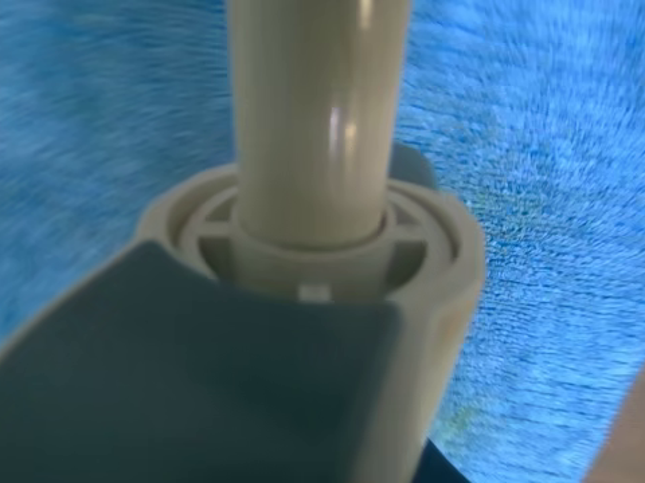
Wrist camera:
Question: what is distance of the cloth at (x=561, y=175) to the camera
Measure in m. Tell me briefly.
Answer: From the viewpoint of this photo, the cloth at (x=561, y=175) is 0.180m away.

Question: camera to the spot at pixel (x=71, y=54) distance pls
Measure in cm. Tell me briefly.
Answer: In camera coordinates, the spot at pixel (x=71, y=54) has a depth of 15.9cm.

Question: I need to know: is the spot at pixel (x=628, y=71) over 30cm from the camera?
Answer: no

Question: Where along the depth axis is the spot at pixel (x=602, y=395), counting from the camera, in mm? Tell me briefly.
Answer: Relative to the camera, the spot at pixel (x=602, y=395) sits at a depth of 212mm.

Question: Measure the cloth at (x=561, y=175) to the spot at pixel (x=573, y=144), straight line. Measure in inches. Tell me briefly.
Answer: The 3D distance between the cloth at (x=561, y=175) and the spot at pixel (x=573, y=144) comes to 0.5in.

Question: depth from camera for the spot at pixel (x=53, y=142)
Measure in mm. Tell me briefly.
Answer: Relative to the camera, the spot at pixel (x=53, y=142) sits at a depth of 169mm.

